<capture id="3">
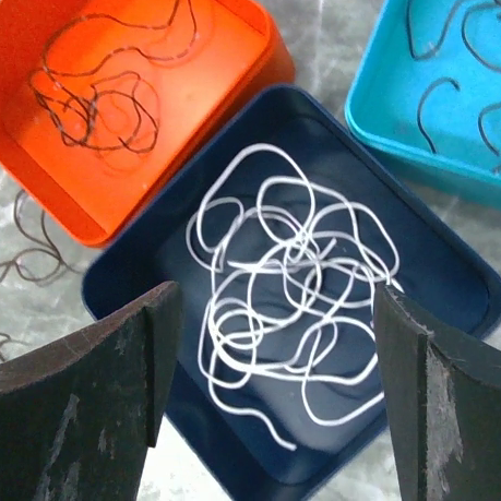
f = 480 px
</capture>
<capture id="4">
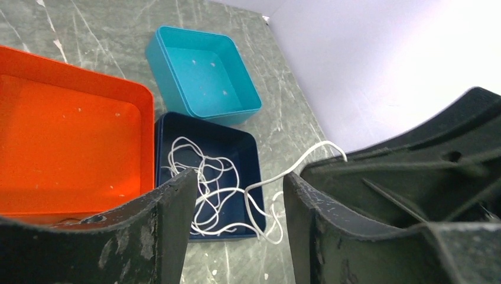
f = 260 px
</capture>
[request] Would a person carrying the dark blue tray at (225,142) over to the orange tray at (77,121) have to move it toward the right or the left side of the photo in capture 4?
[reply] left
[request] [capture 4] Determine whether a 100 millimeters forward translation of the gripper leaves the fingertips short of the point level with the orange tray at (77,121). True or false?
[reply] true
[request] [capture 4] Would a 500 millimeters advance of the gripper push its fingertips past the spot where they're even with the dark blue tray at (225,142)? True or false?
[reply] true
